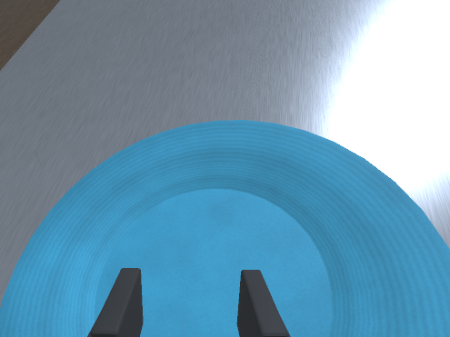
end effector lateral offset to the surface at 243,66:
1.5 inches right
delta to the plate at pixel 191,255 (gripper frame):
0.0 inches right, 0.1 inches up, 1.2 inches forward
gripper line to the surface at 243,66, vertical (wrist cam):
4.0 inches up
the surface at 243,66 forward distance from tips along the tool axis:
5.6 inches
